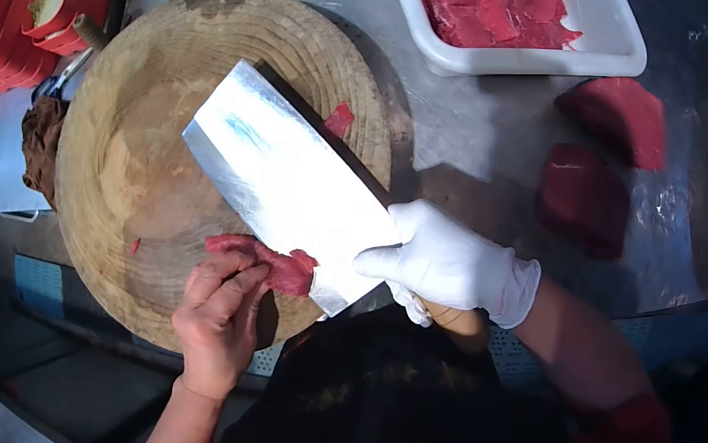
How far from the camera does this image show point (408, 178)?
41.8 cm

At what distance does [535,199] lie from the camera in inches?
15.79

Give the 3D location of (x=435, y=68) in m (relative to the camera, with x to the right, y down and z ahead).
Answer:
(0.108, -0.185, 0.391)

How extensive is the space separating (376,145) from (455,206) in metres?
0.157

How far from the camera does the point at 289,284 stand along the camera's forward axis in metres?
0.288

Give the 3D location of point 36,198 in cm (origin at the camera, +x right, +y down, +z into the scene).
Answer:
(-55.5, -4.3, 42.1)

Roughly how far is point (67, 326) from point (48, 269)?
313 millimetres

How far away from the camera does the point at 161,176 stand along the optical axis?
314 mm

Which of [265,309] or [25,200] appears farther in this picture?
[25,200]

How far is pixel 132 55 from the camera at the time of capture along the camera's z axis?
31.0 cm

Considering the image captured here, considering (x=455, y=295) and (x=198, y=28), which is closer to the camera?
(x=455, y=295)

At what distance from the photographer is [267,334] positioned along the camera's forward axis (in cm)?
31.4

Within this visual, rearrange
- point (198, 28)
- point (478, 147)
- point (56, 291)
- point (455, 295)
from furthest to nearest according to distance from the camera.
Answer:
point (56, 291), point (478, 147), point (198, 28), point (455, 295)

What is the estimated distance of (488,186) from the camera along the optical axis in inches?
16.22

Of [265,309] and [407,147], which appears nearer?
[265,309]

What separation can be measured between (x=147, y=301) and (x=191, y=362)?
0.118m

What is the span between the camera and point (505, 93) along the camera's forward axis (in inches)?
15.97

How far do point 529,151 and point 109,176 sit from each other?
1.681 ft

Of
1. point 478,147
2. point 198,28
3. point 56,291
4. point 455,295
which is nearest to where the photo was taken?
point 455,295

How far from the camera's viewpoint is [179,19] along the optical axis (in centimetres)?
30.5

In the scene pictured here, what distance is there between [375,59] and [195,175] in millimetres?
267

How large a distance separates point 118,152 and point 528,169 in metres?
0.497

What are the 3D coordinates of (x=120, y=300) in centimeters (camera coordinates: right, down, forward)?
(-25.9, 9.2, 31.8)
